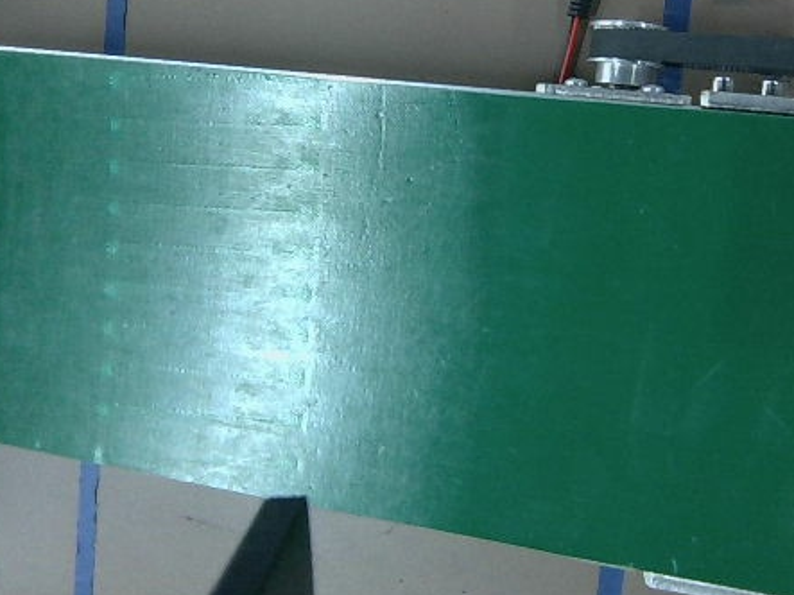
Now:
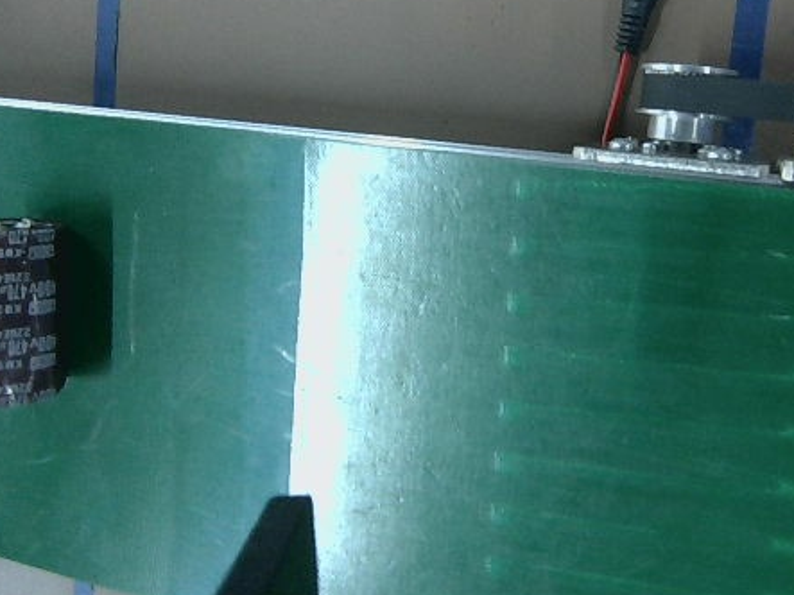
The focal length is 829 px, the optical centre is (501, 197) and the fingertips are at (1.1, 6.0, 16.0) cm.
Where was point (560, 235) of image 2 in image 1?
[524, 153]
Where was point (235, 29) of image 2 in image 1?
out of view
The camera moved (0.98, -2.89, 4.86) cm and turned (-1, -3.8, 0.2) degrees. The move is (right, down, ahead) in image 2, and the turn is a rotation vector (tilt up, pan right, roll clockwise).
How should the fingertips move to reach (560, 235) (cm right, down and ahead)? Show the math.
In image 1: (524, 153)
Lens distortion: small
Corrected for the turn = (524, 153) rotated by (1, 3.8, -0.2) degrees = (579, 138)
Shift in y = 138 − 235 = -97 px
Pixels from centre = 138 − 197 = -59 px
Depth = (focal length × move down − pixels from centre × move ahead) / shift = (829 × (-2.89) − (-59) × 4.86) / (-97) = (-2395.81 − (-286.74)) / (-97) = -2109.07 / (-97) = 21.7 cm
Right of the camera = (x − centre x) × depth / focal length = (560 − 501) × 21.7 / 829 = 1.5 cm
Down from the camera = (y − centre y) × depth / focal length = (235 − 197) × 21.7 / 829 = 1.0 cm
From the fingertips = (right, down, depth) − fingertips = (1.5, 1.0, 21.7) − (1.1, 6.0, 16.0) = (0.4, -5.0, 5.7) cm
Between the fingers? no
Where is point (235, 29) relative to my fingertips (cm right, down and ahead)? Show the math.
In image 1: out of view, so can't triangulate
Depth by eye ≈ 30.9 cm
Right of the camera = (x − centre x) × depth / focal length = (235 − 501) × 30.9 / 829 = -9.9 cm
Down from the camera = (y − centre y) × depth / focal length = (29 − 197) × 30.9 / 829 = -6.3 cm
From the fingertips = (right, down, depth) − fingertips = (-9.9, -6.3, 30.9) − (1.1, 6.0, 16.0) = (-11.0, -12.3, 14.9) cm
Between the fingers? no
